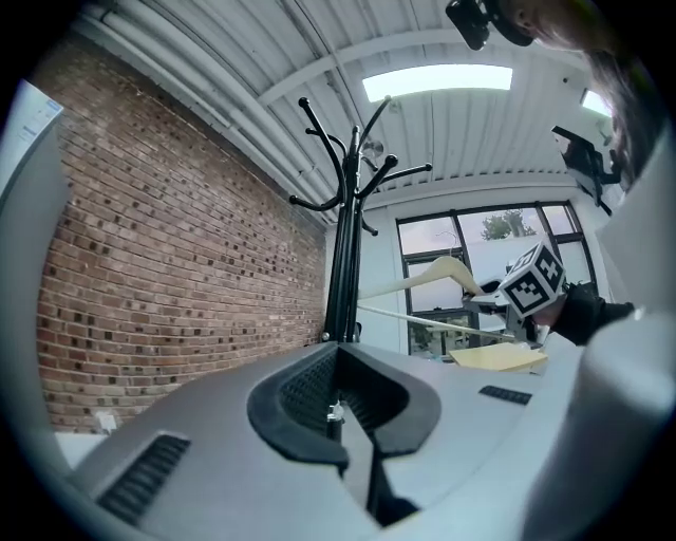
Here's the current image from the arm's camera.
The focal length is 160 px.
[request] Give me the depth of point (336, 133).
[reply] 1.39 metres.
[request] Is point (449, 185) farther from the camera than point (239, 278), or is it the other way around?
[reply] Point (449, 185).
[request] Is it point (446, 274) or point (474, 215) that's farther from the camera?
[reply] Point (474, 215).
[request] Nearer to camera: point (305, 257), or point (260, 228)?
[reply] Point (260, 228).
